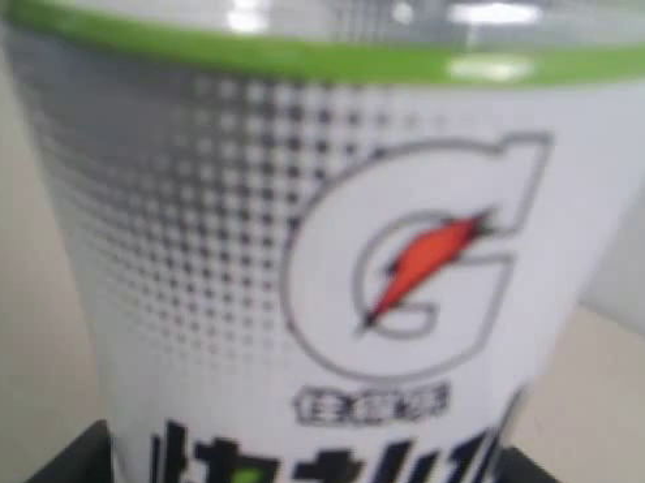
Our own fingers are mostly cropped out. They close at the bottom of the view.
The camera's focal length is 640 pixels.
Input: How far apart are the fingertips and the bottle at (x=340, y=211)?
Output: 7.6 centimeters
